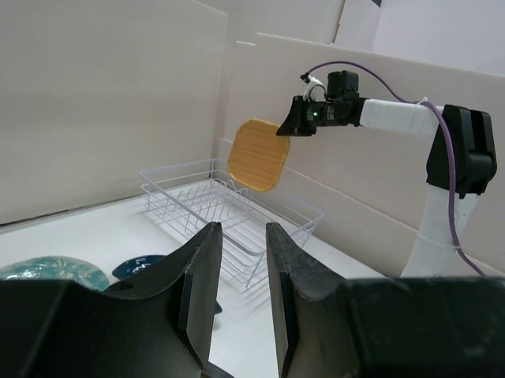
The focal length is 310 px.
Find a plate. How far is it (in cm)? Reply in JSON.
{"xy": [48, 267], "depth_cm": 55.7}
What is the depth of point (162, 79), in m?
0.852
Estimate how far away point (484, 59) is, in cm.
151.8
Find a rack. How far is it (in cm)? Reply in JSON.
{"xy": [192, 194], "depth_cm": 99.6}
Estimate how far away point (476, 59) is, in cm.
153.4
